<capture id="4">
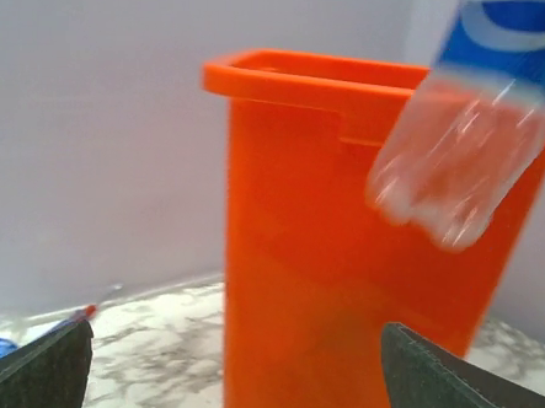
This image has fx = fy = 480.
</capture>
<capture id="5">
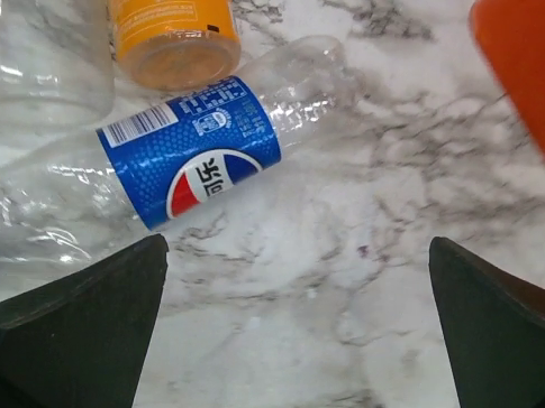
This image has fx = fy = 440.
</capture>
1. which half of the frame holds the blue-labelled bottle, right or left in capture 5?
Left.
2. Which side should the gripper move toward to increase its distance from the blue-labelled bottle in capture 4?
Left.
